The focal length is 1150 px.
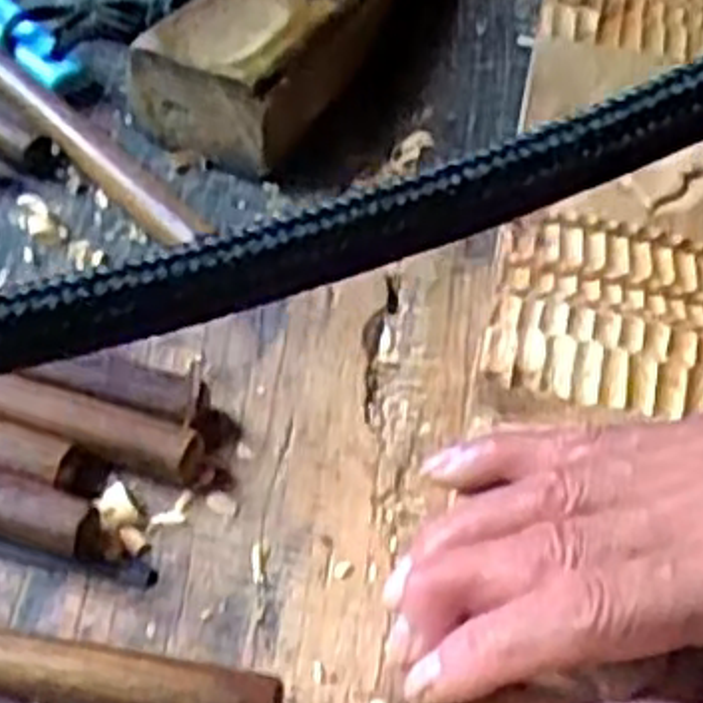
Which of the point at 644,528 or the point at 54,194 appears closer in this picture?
the point at 644,528

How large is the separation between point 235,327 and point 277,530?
0.083 meters

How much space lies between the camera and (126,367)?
378mm

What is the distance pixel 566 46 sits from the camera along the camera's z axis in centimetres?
49.6

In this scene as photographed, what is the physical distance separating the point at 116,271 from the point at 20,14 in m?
0.154

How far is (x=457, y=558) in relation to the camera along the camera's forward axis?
30.3 cm

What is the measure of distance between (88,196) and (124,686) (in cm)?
21.9

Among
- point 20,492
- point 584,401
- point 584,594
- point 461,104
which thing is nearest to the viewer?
point 584,594

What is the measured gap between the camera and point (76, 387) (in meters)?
0.369

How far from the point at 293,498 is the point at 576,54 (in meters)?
0.242

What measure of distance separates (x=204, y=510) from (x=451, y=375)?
0.103 meters

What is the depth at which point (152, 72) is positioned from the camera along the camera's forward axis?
45.3cm

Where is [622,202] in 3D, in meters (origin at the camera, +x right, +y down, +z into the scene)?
(0.098, -0.054, 0.433)

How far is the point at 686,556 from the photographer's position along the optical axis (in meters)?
0.274

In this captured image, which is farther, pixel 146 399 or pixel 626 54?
pixel 626 54

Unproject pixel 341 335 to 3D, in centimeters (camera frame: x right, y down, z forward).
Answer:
(-0.4, -0.6, 41.7)

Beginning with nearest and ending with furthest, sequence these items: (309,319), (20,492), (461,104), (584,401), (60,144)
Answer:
1. (20,492)
2. (584,401)
3. (309,319)
4. (60,144)
5. (461,104)

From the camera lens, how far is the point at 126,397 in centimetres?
36.9

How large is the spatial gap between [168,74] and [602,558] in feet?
0.860

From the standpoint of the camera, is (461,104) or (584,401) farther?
(461,104)

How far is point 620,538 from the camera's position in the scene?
28.9cm

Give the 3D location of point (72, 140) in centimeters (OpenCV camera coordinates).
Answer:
(-11.2, -8.5, 45.7)

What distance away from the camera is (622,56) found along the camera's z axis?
50.0 cm
